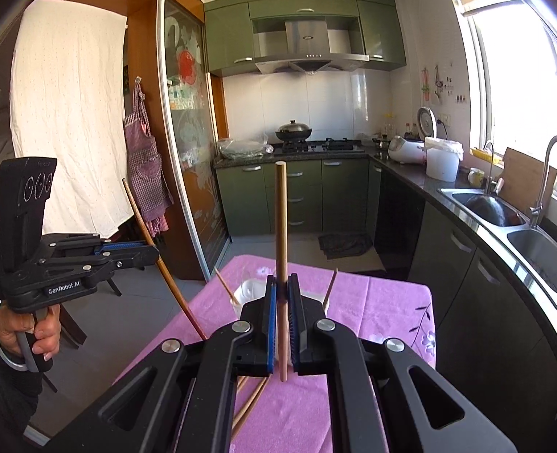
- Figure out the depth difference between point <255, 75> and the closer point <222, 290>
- Approximately 4.2 feet.
